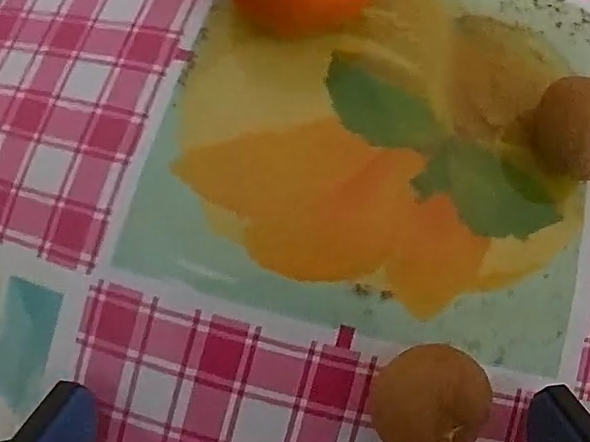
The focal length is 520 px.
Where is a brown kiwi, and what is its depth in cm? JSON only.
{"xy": [430, 400], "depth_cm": 9.4}
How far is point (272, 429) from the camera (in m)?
0.11
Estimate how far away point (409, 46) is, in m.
0.13
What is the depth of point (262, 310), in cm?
11.5
